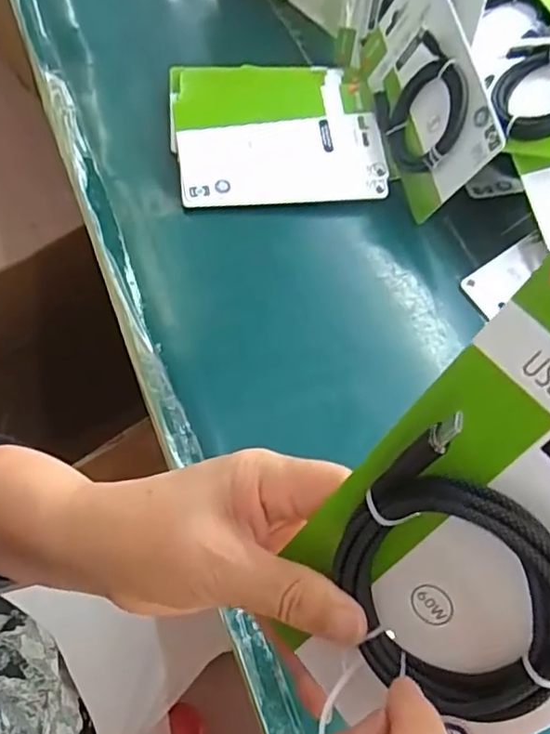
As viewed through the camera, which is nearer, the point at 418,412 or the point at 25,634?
the point at 418,412

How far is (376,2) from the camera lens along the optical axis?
66.6cm

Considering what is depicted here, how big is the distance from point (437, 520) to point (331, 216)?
429 millimetres

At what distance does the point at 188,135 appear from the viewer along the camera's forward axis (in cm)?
60.2

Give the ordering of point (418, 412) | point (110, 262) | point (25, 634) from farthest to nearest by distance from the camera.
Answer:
point (110, 262), point (25, 634), point (418, 412)

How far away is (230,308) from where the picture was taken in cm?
53.3

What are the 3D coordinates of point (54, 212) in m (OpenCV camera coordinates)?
(-0.596, -0.403, 1.761)

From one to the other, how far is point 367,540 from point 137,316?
35.0 cm

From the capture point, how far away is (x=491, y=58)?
58.3cm

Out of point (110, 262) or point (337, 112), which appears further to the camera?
point (337, 112)

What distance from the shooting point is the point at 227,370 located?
491mm

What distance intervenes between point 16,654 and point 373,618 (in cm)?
31.9

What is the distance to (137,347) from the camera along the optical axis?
0.502 meters

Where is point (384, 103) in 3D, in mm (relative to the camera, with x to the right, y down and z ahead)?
(96, -230, 622)

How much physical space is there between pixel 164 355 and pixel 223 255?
11.4cm

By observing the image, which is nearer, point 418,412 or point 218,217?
point 418,412

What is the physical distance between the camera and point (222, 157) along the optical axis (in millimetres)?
591

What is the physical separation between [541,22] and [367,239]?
0.220 m

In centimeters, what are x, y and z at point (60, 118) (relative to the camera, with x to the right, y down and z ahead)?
(-20.3, -22.8, 63.1)

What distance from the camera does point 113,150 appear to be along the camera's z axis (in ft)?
2.032

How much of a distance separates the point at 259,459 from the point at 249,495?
1.4 cm

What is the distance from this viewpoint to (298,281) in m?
0.541

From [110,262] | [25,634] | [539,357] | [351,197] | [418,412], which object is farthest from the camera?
[351,197]
